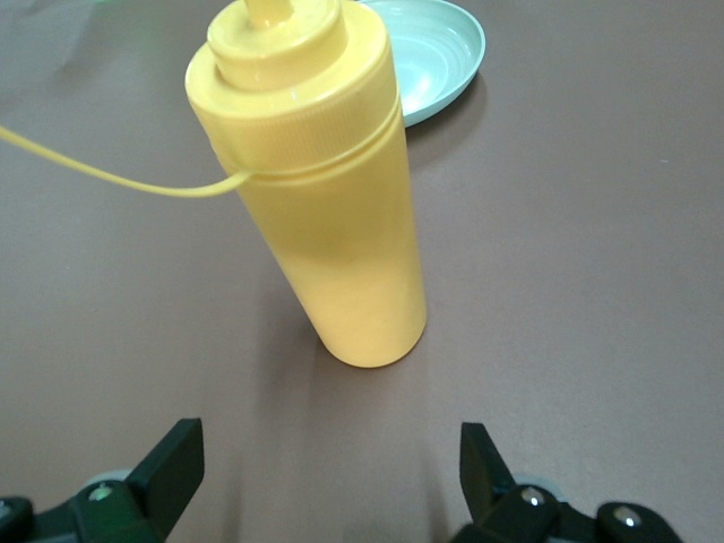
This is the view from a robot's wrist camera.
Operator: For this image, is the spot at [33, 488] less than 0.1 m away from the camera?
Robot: no
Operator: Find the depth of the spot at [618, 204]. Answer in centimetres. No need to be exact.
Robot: It's roughly 28 cm from the lens.
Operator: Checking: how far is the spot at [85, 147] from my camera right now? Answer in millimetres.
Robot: Its depth is about 416 mm.
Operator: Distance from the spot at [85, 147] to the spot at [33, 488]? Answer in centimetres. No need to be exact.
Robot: Somewhere around 31 cm.
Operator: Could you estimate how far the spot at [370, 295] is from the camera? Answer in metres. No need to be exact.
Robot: Somewhere near 0.18 m.
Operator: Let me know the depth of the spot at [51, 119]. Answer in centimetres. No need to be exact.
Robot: Close to 46 cm.
